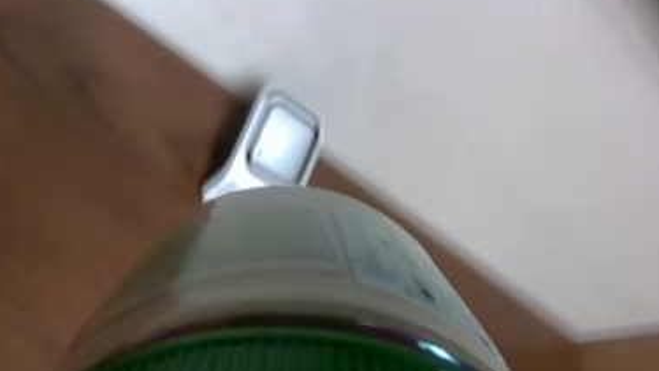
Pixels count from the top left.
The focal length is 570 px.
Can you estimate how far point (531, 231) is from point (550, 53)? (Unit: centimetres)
34.0 centimeters
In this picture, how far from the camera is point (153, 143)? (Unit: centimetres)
55.4 centimeters
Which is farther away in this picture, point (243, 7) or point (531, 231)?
point (531, 231)
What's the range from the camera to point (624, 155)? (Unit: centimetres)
67.2 centimeters
